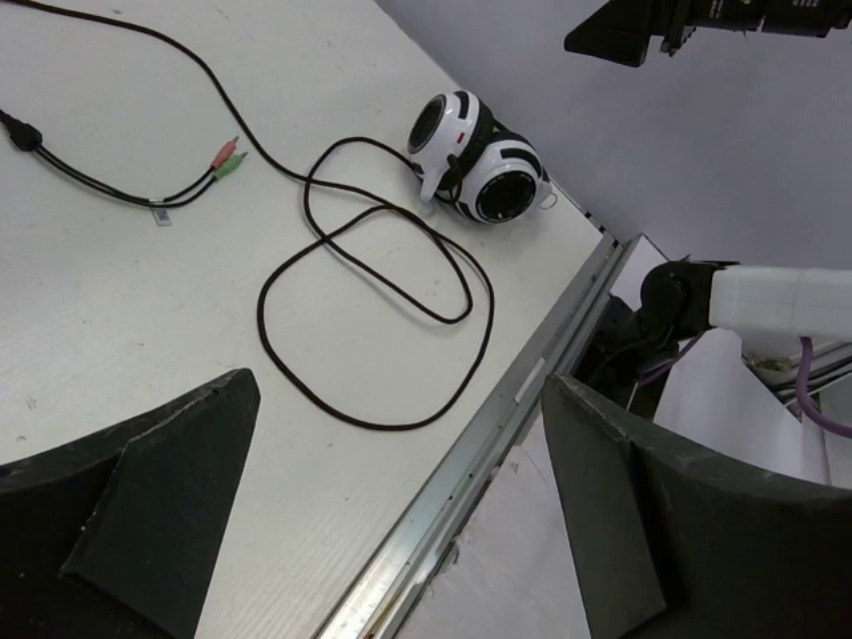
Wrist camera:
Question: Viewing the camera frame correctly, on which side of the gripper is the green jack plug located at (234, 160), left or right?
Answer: Left

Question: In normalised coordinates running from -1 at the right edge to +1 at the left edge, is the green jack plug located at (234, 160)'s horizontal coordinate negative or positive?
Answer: Positive

